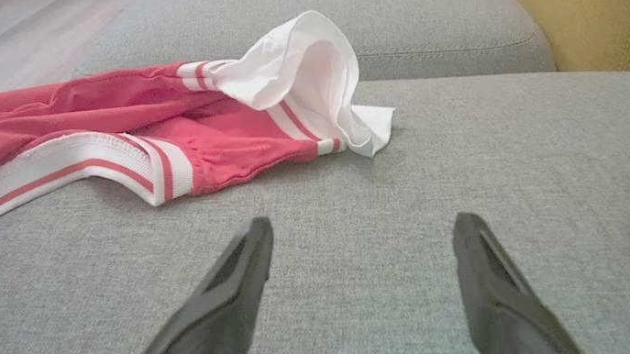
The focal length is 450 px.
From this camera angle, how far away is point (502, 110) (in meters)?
0.269

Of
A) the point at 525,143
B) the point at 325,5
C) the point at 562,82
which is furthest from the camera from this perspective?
the point at 325,5

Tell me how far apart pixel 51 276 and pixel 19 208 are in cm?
5.6

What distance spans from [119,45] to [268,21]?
165 millimetres

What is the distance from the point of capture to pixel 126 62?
496mm

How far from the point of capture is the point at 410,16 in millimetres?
488

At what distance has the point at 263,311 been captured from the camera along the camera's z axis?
15.8 centimetres

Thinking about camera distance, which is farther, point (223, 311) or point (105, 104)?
point (105, 104)

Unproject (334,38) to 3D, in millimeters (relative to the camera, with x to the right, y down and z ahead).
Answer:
(10, -68, 225)

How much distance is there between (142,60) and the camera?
1.605ft

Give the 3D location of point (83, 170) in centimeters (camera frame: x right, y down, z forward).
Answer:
(-10.9, -0.3, 22.5)

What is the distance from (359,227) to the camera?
187 millimetres

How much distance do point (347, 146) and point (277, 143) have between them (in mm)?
36

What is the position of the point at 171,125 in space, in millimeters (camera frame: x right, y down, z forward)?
(-79, -29, 260)

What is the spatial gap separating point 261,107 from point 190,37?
1.037 feet

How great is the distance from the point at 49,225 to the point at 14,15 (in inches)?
87.98

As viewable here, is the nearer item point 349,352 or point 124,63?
point 349,352

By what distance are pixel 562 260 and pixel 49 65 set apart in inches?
64.96

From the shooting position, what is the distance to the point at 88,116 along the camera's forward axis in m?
0.245

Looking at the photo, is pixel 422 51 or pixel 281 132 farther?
pixel 422 51

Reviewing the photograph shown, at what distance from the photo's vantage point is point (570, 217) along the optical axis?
18.1 centimetres

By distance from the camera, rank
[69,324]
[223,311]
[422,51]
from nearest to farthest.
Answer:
[223,311] < [69,324] < [422,51]

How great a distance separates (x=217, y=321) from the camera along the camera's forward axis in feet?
0.263
